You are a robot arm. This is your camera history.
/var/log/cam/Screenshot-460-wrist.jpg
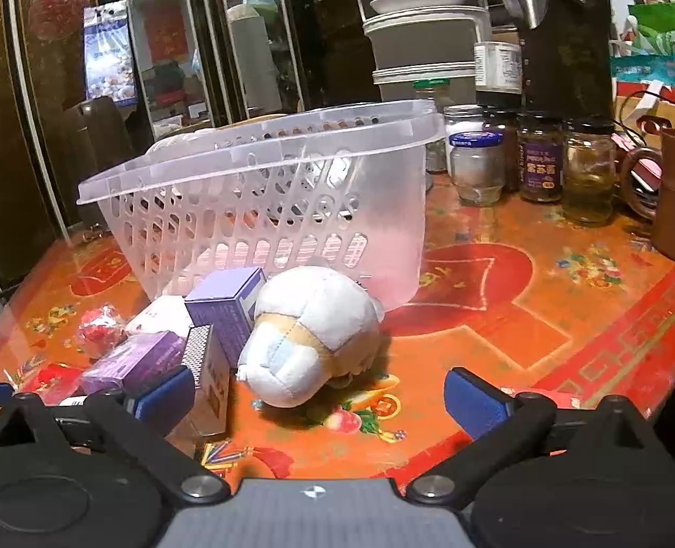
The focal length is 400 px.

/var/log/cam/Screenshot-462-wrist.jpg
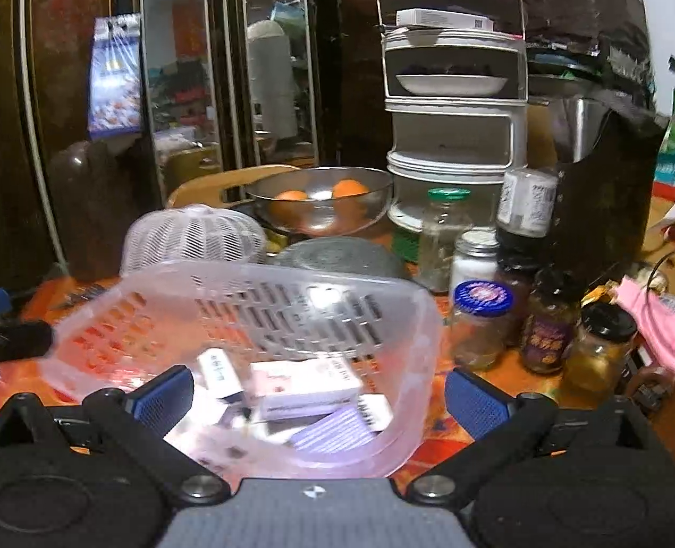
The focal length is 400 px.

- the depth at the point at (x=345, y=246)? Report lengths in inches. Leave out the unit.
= 21.3
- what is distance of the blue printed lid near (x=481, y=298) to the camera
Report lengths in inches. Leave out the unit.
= 14.9
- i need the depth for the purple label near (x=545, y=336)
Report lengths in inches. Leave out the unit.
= 14.0
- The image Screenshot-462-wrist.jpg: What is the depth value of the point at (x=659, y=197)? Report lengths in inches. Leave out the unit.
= 25.4
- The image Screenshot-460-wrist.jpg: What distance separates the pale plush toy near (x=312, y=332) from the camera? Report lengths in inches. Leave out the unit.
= 7.4
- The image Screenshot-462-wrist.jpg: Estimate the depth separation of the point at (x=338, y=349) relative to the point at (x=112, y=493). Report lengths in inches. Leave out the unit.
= 12.0
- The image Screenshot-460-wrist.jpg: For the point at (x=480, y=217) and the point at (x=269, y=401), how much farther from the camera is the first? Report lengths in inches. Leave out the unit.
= 8.6
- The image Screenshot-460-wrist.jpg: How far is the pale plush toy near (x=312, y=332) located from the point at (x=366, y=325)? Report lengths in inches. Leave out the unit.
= 1.2
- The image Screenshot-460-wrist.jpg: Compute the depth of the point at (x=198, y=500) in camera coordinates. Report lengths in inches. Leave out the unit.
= 2.0
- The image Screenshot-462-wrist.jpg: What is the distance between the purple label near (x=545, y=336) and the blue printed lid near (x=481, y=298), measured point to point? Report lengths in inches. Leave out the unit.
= 3.1
